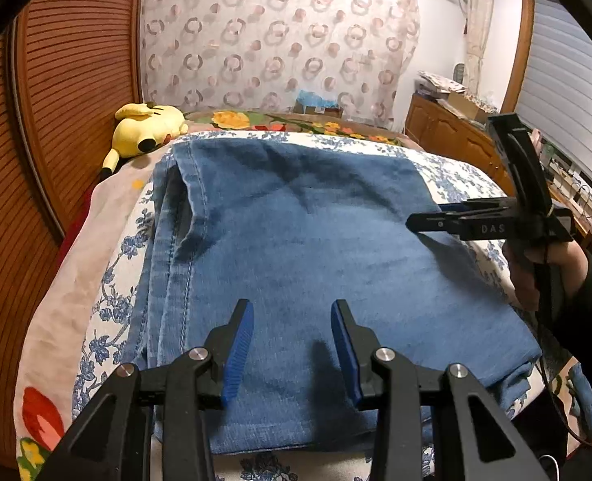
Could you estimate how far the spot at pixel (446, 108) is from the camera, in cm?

149.6 cm

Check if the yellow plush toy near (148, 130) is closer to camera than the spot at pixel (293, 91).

yes

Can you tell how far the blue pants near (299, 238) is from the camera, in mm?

180 mm

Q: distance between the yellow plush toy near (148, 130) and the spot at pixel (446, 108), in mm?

1950 mm

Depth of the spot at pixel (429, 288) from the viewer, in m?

0.167 m

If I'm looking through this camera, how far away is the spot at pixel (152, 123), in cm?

73.4 cm

